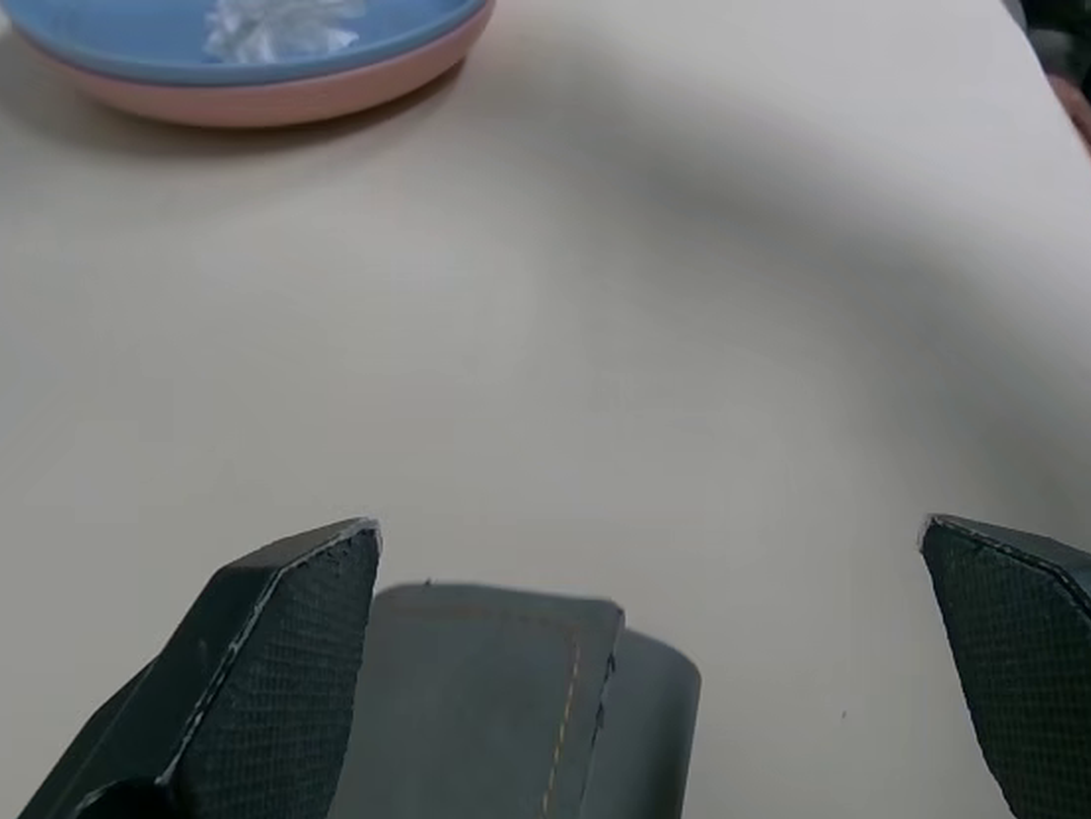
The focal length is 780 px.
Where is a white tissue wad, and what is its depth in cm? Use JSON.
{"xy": [249, 30], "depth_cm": 31.6}
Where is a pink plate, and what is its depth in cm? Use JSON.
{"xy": [340, 93], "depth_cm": 27.5}
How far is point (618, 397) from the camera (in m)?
0.20
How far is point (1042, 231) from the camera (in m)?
0.26
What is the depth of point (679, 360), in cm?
21.5
